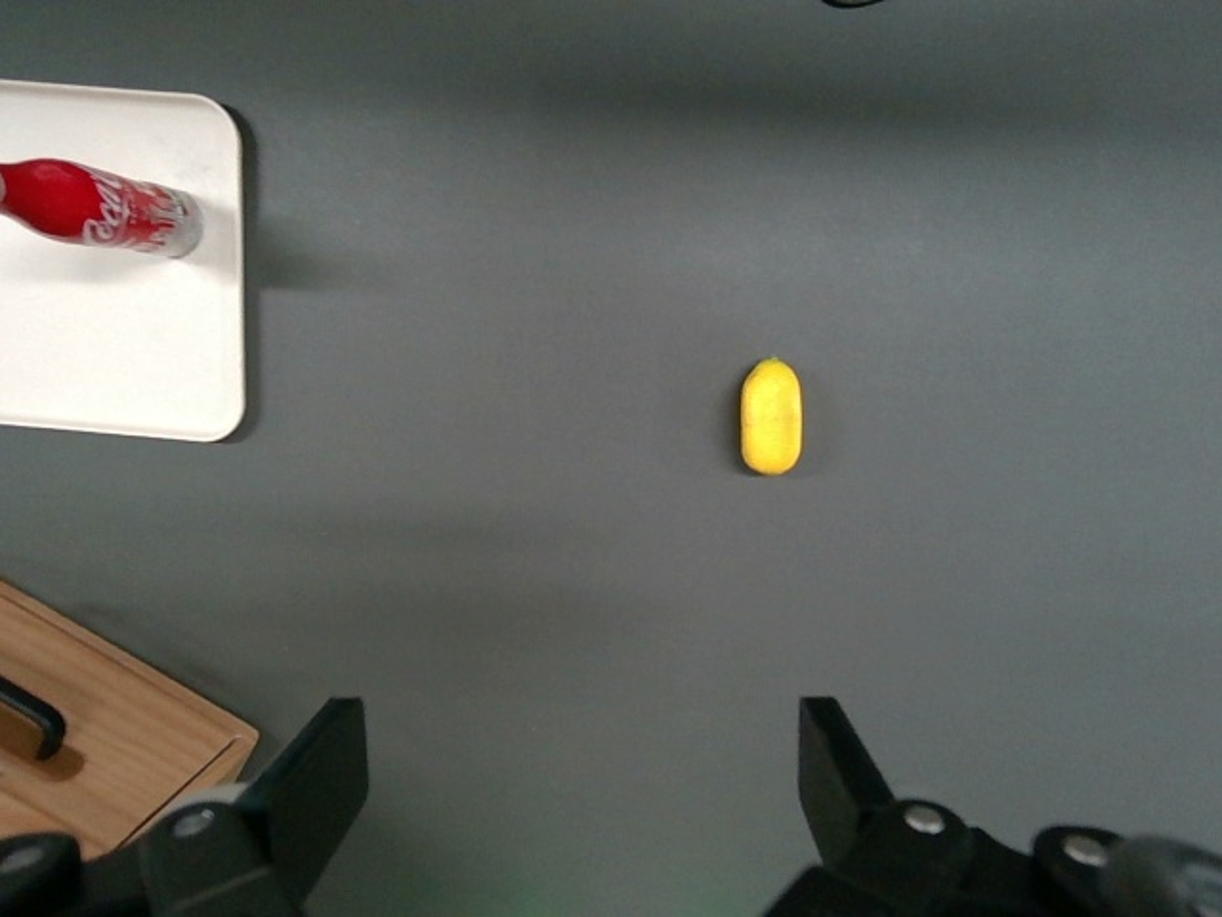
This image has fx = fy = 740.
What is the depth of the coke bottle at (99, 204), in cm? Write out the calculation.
True size ≈ 5.0 cm
Edge pixels: (91, 245), (106, 172)
Size in the image = √((106 − 91)² + (245 − 172)²) = 75 px
Distance = focal length × true size ÷ size in the image = 740 × 5.0 ÷ 75 = 49.3 cm
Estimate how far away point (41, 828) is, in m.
0.484
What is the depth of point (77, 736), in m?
0.552
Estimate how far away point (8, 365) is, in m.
0.602
